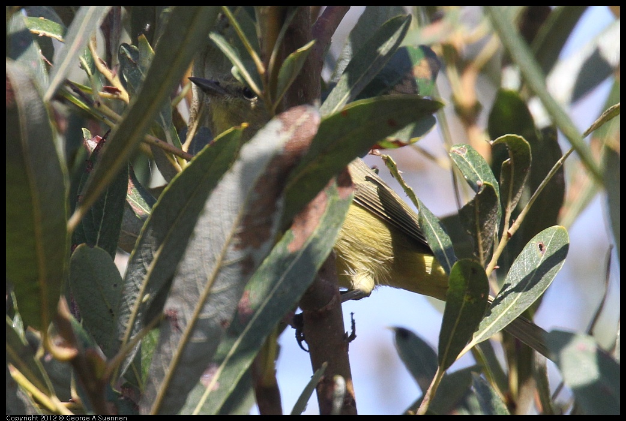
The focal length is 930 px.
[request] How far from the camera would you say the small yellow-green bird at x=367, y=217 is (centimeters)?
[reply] 23.9 centimeters
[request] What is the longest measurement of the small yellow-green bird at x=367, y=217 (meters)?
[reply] 0.116 meters
